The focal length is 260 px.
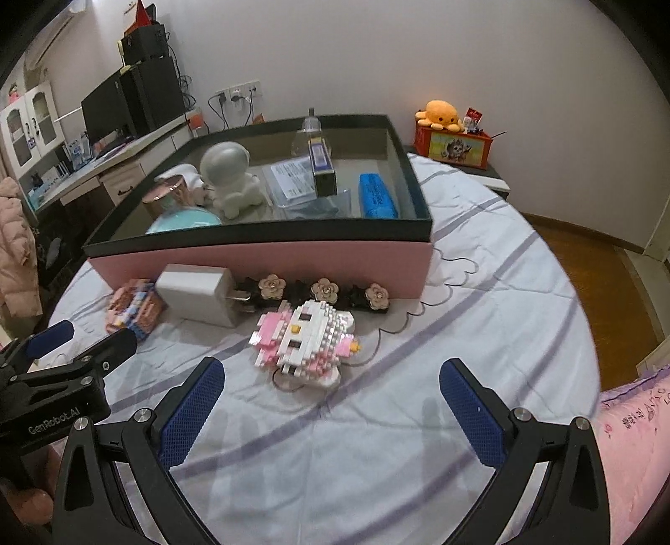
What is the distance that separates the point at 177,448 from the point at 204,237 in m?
0.113

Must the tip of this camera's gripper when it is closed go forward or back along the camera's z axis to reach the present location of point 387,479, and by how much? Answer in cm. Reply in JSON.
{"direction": "back", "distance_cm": 3.6}

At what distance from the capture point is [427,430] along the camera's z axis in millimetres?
106

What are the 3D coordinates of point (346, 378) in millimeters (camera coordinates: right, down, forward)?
(9, 48, 130)

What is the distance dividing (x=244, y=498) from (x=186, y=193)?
235 millimetres

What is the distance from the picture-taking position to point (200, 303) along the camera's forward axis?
141 millimetres

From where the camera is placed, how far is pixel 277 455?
10.6 centimetres

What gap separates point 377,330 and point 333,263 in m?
0.046

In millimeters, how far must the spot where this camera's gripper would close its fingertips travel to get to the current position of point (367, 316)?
38

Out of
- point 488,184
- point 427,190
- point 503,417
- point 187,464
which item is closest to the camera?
point 503,417

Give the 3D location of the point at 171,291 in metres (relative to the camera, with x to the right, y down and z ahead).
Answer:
(-0.098, 0.002, 0.138)

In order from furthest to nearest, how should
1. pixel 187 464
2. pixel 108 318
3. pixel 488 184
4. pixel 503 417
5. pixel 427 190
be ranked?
1. pixel 488 184
2. pixel 427 190
3. pixel 108 318
4. pixel 187 464
5. pixel 503 417

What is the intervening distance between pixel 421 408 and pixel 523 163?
5.171 ft

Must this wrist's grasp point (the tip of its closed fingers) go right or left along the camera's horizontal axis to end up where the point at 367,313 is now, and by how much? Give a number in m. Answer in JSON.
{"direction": "right", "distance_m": 0.021}

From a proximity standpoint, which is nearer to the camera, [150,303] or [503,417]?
[503,417]

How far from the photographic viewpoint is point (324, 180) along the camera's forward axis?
0.168 metres

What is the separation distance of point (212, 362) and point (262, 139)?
0.304 m

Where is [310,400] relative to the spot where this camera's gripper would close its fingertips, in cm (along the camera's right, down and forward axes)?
(-1.1, 2.2, -0.5)

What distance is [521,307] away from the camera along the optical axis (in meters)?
0.143

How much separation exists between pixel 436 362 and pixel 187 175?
0.283 m

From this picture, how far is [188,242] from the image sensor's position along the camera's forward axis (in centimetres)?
13.9

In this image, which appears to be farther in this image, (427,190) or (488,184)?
(488,184)

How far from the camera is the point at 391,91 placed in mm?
911

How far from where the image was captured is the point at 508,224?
0.199 m

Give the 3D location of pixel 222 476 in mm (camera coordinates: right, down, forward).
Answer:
(-55, 96, 97)

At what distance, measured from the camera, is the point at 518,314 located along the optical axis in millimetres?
140

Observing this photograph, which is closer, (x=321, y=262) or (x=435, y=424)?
(x=435, y=424)
